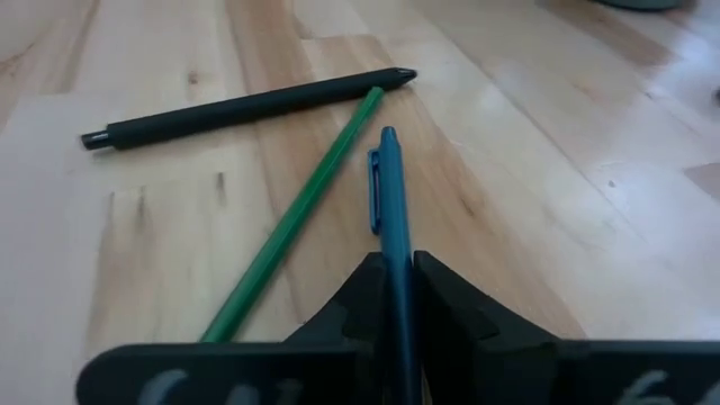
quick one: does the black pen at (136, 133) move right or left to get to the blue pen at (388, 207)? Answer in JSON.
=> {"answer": "right"}
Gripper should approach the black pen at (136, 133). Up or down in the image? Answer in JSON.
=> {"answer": "up"}
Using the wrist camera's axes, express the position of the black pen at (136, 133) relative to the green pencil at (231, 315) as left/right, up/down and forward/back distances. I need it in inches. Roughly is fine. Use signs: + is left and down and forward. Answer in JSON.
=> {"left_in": 2, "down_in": -2, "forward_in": 1}
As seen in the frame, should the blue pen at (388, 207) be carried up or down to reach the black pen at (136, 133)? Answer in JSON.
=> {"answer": "up"}
